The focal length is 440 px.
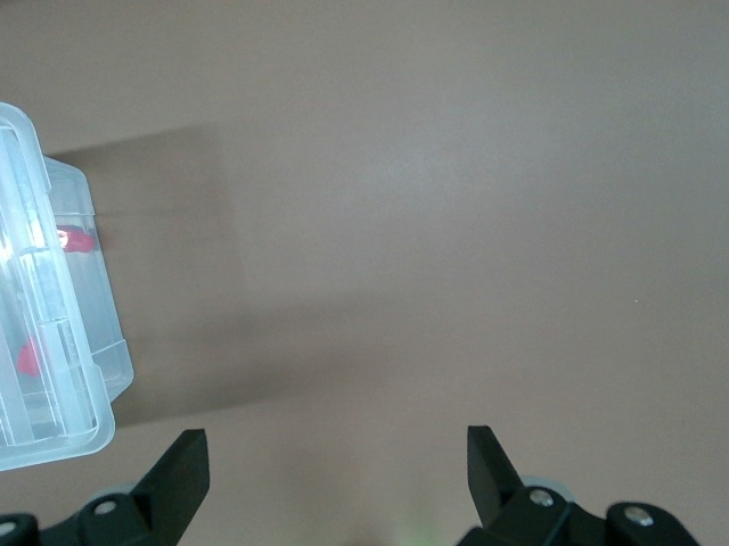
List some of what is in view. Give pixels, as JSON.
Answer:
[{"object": "clear box", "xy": [80, 377]}]

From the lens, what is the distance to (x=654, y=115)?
24.74 inches

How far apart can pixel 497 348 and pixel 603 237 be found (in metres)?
0.227

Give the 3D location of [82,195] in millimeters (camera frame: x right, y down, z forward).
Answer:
(-410, -115, 629)

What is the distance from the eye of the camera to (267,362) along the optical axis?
2.206 feet

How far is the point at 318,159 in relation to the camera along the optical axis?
63.8 cm

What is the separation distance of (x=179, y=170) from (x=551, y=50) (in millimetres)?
561

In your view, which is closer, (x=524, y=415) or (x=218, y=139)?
(x=218, y=139)

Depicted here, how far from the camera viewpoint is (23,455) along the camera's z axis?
0.503 metres

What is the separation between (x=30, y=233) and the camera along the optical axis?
48.1 cm

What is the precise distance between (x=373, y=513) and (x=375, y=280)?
0.377 m

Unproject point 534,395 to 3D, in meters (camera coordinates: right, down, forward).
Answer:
(0.258, 0.186, 0.677)

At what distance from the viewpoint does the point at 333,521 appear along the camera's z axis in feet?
2.307

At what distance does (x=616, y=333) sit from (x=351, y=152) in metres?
0.483

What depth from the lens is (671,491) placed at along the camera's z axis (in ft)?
2.277

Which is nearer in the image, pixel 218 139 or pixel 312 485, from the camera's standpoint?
pixel 218 139

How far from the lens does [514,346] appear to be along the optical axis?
2.192 ft
